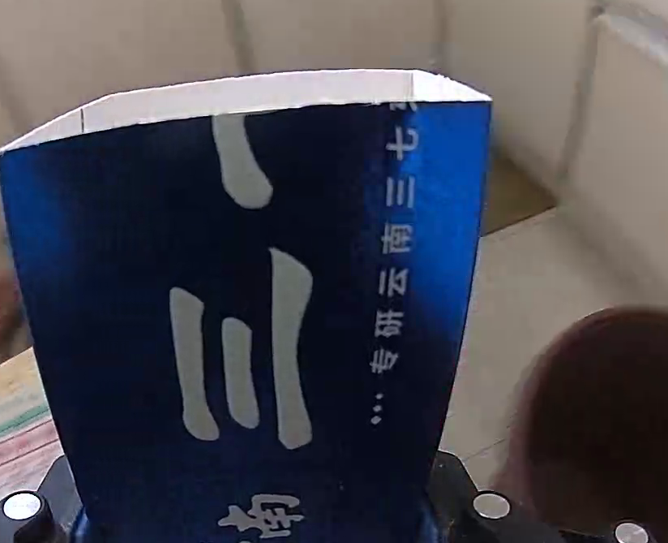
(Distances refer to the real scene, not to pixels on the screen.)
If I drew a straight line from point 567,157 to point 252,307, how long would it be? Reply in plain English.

As the crow flies, point 567,157 to point 252,307 is 78.2 centimeters.

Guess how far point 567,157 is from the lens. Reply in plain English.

Point 567,157 is at a depth of 71.8 centimeters.

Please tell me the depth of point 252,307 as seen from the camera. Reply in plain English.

From the lens, point 252,307 is about 6.3 centimeters away.

